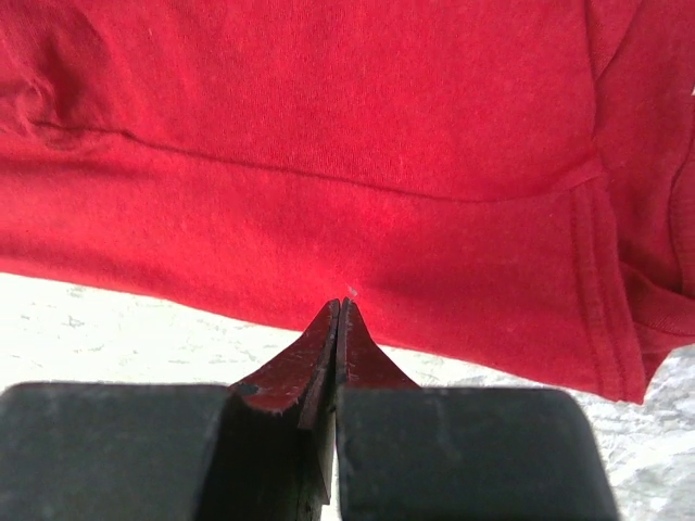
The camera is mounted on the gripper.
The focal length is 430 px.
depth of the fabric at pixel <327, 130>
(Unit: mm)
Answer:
155 mm.
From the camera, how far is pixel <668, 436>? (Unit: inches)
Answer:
8.0 in.
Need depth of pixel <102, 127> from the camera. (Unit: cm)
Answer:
17.4 cm.
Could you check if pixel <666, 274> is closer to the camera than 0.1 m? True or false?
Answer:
False.
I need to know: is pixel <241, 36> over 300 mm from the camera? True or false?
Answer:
False.
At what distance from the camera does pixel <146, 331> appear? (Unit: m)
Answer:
0.237 m.
